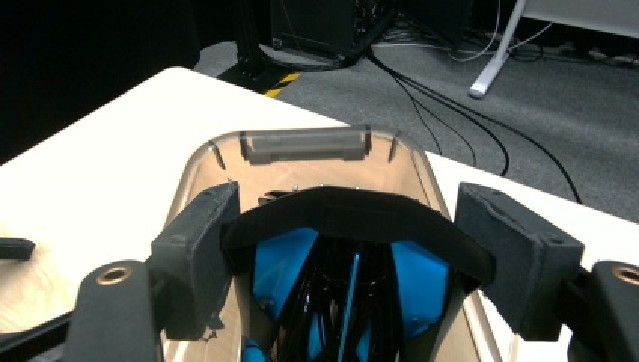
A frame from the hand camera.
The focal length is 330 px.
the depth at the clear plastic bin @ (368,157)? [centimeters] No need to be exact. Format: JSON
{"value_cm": 25}
